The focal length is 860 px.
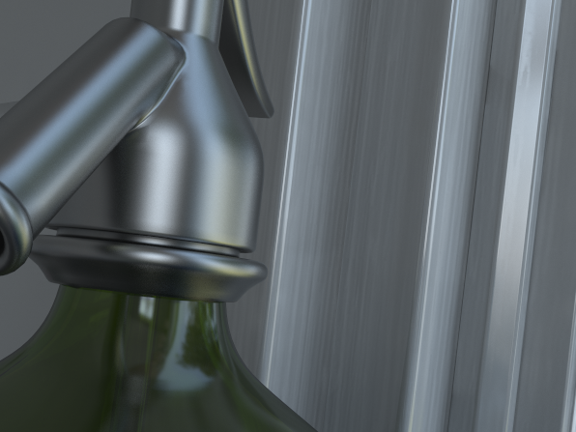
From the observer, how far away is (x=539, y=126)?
0.28 m

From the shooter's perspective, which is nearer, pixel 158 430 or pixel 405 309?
pixel 405 309

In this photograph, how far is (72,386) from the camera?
3.24 m

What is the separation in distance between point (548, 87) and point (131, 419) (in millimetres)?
5578

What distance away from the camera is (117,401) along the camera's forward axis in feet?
11.6

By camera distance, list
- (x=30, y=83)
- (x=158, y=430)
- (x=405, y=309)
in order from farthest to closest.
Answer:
(x=158, y=430) → (x=30, y=83) → (x=405, y=309)

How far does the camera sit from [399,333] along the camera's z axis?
271mm

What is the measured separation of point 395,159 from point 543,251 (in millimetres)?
58

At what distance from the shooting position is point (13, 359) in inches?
40.0

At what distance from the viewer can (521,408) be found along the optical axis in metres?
0.27

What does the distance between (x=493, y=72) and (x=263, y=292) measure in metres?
0.11

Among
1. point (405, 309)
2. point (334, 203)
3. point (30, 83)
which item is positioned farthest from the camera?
point (30, 83)

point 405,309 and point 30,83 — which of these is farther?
point 30,83

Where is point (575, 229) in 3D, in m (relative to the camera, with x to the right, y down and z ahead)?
(0.09, 0.00, 0.28)

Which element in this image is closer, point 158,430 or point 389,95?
point 389,95

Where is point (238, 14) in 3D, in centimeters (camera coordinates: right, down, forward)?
(-1, -5, 23)

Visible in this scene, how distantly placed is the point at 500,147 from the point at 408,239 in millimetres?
44

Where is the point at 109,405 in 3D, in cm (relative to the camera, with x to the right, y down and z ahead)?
(-70, 75, 339)

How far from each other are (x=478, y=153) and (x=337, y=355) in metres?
0.08

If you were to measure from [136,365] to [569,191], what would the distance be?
5944 mm

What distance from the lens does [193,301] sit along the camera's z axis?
3726mm

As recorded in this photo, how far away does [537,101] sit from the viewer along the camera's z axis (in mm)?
280

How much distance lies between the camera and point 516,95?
28 cm
